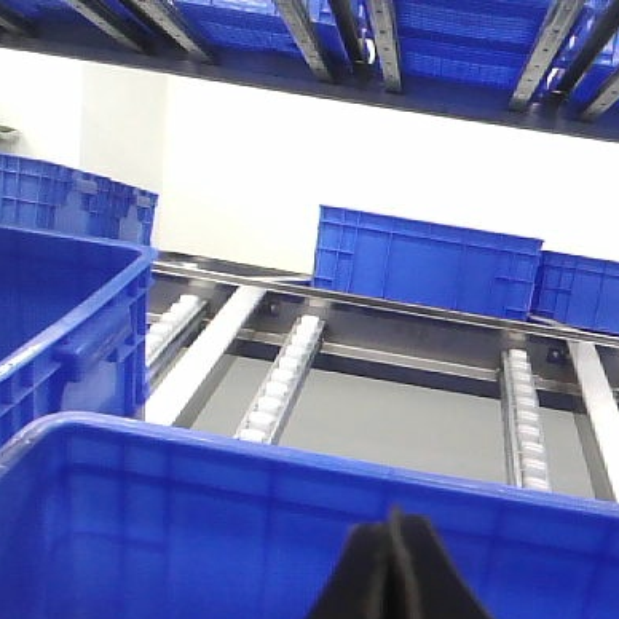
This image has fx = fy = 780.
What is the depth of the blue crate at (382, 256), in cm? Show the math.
Real span ~ 42.9 cm
Edges: (316, 246), (534, 281)
Span in the image = sqrt((534 - 316)**2 + (281 - 246)**2) = 221 px
Depth = focal length * real span / span in the image = 780 * 42.9 / 221 = 151.4 cm
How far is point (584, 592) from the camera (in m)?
0.490
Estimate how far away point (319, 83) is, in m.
2.079
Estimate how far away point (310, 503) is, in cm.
48.2
